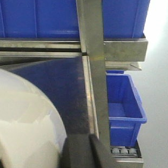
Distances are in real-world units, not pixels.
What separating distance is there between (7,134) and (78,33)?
28.10 inches

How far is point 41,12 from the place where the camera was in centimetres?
73.4

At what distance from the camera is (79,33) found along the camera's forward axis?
2.528 ft

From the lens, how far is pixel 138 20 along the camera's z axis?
2.507 ft

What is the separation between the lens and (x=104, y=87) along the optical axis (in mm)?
786

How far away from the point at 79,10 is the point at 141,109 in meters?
0.58

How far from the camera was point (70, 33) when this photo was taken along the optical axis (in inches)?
30.43

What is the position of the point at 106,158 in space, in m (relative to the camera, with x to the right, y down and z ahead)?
(0.008, 0.027, 0.098)

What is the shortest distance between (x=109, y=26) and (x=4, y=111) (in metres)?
0.71

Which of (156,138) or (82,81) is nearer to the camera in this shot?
(82,81)

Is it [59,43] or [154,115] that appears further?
[154,115]

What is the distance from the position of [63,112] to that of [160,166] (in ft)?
2.99

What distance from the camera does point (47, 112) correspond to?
11.6cm

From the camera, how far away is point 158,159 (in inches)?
52.44

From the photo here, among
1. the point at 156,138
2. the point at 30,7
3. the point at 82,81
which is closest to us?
the point at 82,81

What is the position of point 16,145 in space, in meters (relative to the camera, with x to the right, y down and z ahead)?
(-0.020, 0.019, 0.079)

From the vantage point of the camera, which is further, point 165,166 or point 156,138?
point 156,138

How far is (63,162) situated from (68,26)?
685mm

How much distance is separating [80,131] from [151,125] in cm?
109.0

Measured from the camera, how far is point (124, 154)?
3.652ft

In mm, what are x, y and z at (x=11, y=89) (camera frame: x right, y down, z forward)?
(-28, 2, 101)

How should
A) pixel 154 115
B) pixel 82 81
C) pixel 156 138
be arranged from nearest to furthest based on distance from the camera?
1. pixel 82 81
2. pixel 156 138
3. pixel 154 115

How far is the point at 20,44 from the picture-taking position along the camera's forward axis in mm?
754
